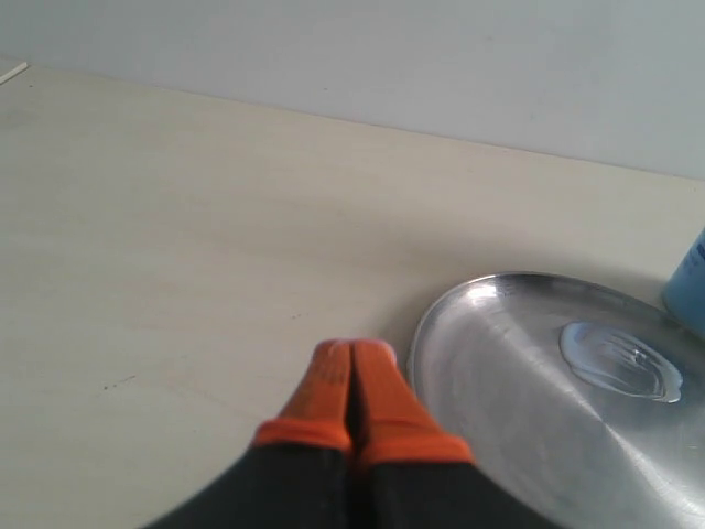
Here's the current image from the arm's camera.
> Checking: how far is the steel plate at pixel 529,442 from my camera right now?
Approximately 318 mm.
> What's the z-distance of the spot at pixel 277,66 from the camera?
Roughly 624 mm from the viewpoint.
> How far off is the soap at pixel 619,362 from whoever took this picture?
The camera is 388 mm from the soap at pixel 619,362.
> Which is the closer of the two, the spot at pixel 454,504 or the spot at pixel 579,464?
The spot at pixel 454,504 is the nearer one.
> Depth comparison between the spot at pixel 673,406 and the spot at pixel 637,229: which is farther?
The more distant is the spot at pixel 637,229.
